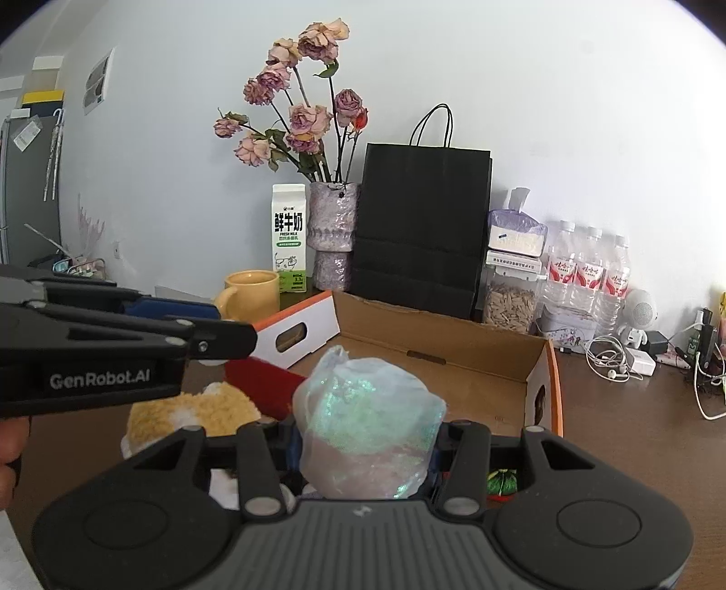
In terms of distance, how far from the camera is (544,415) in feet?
0.94

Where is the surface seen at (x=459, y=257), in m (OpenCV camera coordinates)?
(0.175, -0.128, 0.591)

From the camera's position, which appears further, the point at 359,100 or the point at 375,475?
the point at 359,100

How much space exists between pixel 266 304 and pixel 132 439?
383 mm

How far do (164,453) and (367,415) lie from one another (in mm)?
62

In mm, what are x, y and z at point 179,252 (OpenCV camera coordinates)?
(-679, -275, 1096)

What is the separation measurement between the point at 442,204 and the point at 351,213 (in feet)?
0.62

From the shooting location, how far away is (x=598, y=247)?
1.775ft

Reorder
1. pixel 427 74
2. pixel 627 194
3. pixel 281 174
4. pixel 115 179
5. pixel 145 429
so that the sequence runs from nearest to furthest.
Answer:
1. pixel 145 429
2. pixel 627 194
3. pixel 427 74
4. pixel 281 174
5. pixel 115 179

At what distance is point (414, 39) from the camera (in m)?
0.55

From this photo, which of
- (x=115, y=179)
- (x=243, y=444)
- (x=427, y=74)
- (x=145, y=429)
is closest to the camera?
(x=243, y=444)

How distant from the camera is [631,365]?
1.499 feet

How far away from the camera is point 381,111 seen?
65.1 cm

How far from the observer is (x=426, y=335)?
0.47m

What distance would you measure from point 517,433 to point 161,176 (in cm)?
136.1

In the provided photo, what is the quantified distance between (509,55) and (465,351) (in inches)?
24.85

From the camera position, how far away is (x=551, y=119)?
1.675ft

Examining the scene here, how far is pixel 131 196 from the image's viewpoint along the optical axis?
45.34 inches

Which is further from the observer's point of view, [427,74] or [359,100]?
[427,74]

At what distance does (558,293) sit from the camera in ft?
1.92

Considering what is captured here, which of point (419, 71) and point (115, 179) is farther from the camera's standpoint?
point (115, 179)

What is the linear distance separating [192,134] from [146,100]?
17.43 inches

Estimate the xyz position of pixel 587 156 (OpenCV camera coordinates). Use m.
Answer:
(0.452, -0.345, 0.506)
